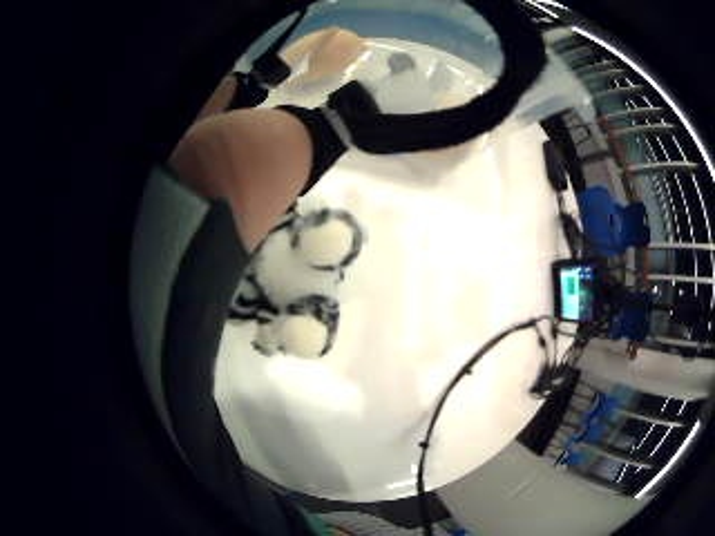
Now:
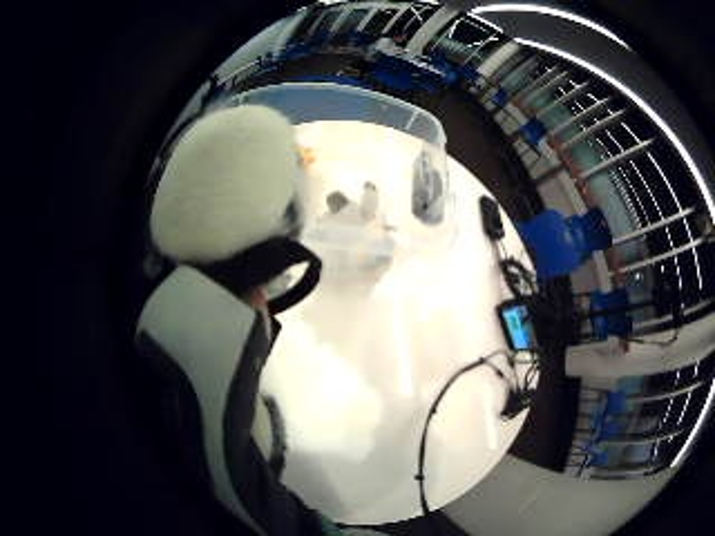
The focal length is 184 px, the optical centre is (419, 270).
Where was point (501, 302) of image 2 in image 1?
[557, 260]
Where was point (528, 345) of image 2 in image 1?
[580, 315]
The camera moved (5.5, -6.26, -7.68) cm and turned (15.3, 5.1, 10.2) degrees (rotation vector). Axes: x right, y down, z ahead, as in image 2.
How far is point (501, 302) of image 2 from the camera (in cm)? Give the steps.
In image 1: (557, 260)
Lens distortion: too large to triangulate
Estimated depth ≈ 39.7 cm
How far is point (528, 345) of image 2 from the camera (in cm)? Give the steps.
In image 1: (580, 315)
Lens distortion: too large to triangulate
Estimated depth ≈ 34.7 cm
